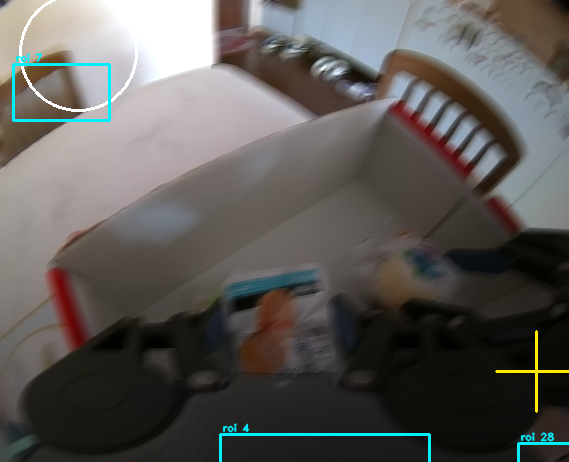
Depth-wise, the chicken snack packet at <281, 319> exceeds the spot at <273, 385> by 8.4 centimetres.
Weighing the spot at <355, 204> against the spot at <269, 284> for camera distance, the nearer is the spot at <269, 284>.
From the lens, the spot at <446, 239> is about 22.3 centimetres away.
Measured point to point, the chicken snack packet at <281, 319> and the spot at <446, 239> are 18.4 centimetres apart.
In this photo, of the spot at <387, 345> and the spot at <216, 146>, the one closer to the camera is the spot at <387, 345>.
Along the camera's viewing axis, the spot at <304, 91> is 171.6 centimetres out.
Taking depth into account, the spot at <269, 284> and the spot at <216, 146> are 20.9 centimetres apart.
